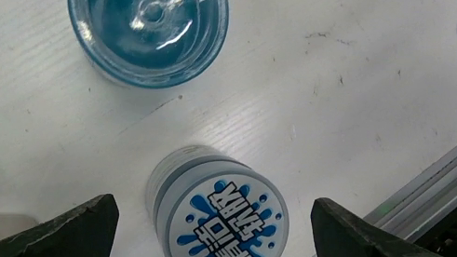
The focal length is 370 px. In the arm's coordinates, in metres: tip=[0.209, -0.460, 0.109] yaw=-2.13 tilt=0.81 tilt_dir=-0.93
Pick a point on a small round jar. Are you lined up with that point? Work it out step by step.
Small round jar: pixel (219, 215)
Going straight down, the gripper lands at: (199, 195)
Offset right in the picture ~ 0.010 m
Offset up in the picture ~ -0.010 m
Picture right, in the arm's axes = (cos(yaw), sin(yaw)) = (cos(-2.13), sin(-2.13)) = (-0.531, -0.848)
Picture up, in the arm's axes = (-sin(yaw), cos(yaw)) = (0.848, -0.531)
Move = offset right * picture right + offset up * picture up = 0.010 * (-0.531, -0.848) + (-0.010) * (0.848, -0.531) = (-0.014, -0.003) m
Goal = tip + move = (0.209, -0.460) + (-0.014, -0.003) = (0.195, -0.463) m
Length of the move = sqrt((-0.014)**2 + (-0.003)**2) = 0.014 m
Lined up (within 0.02 m)? 0.014 < 0.02, so yes
